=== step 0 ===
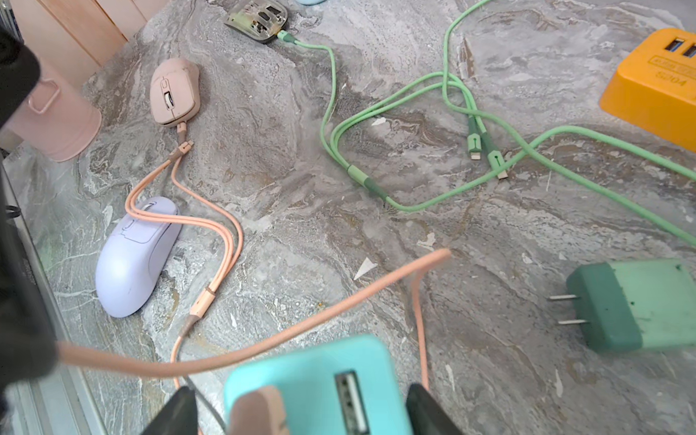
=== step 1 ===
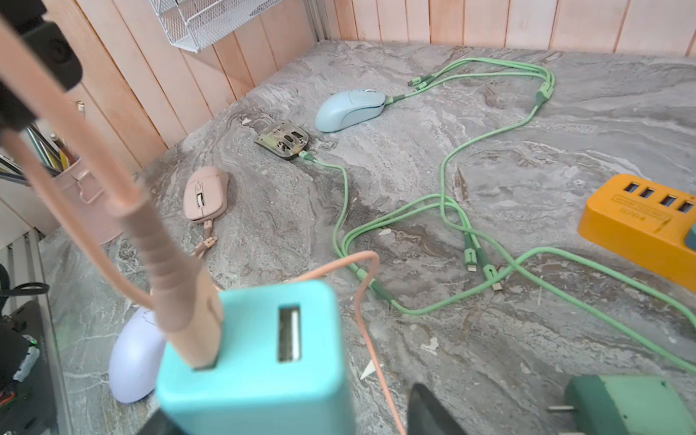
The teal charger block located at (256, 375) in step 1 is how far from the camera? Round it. 0.07 m.
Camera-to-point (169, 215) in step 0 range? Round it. 0.30 m.
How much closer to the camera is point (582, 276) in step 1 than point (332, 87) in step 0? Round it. 0.06 m.
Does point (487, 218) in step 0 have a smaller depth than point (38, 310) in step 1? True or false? True.
